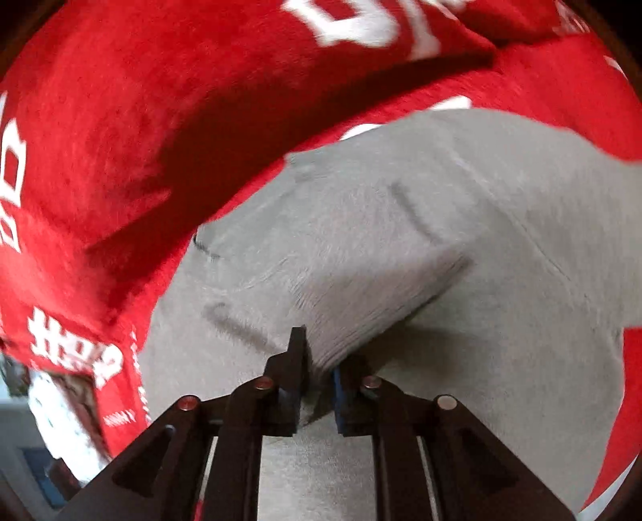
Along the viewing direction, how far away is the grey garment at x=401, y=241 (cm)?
12.5 centimetres
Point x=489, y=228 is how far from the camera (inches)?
4.2 inches
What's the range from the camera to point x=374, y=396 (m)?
0.071 metres
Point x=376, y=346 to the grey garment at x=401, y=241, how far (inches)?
2.2 inches
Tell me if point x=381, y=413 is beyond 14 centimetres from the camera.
No
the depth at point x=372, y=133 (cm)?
15.9 centimetres
